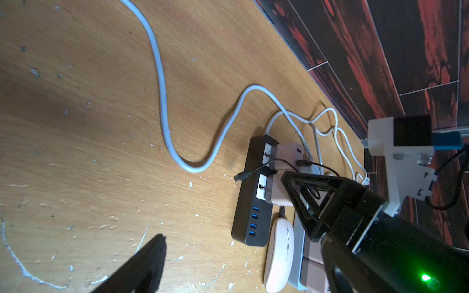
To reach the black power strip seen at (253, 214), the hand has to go right.
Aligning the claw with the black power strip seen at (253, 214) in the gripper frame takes 0.019 metres right and 0.102 metres down.
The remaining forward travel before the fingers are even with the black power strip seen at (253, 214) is 0.113 metres.
